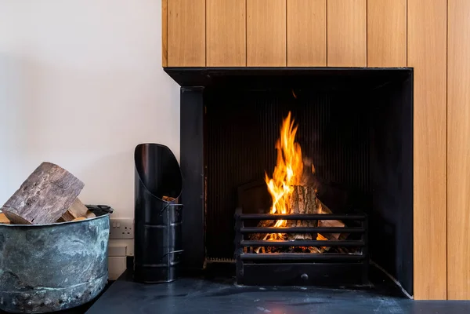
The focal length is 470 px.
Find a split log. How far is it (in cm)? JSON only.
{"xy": [302, 206], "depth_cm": 180.3}
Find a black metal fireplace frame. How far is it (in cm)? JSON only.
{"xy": [253, 82], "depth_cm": 175.7}
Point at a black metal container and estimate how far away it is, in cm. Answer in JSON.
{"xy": [157, 214], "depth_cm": 166.1}
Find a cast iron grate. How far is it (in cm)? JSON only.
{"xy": [302, 262], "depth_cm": 168.3}
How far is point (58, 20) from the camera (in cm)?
187.8
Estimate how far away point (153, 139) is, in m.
1.874
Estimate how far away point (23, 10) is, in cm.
187.7
